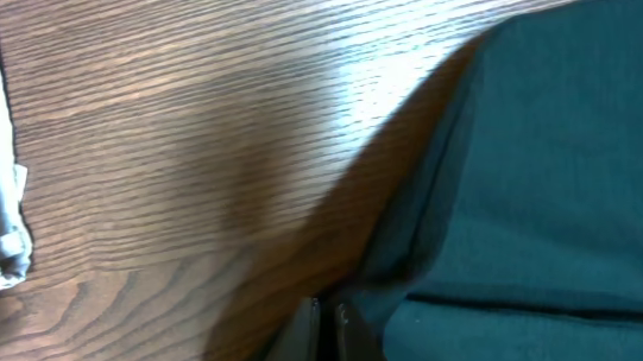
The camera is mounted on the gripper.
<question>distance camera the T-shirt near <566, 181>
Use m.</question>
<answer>Estimated at 0.196 metres.</answer>
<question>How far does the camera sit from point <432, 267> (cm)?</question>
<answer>That's 20.4 centimetres.</answer>
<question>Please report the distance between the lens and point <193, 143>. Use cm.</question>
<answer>The depth is 20.5 centimetres.</answer>
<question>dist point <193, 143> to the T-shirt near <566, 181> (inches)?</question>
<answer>The distance is about 7.7 inches.</answer>
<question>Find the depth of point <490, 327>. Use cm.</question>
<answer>Its depth is about 20.7 centimetres.</answer>
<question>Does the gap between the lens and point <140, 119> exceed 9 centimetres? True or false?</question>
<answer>True.</answer>
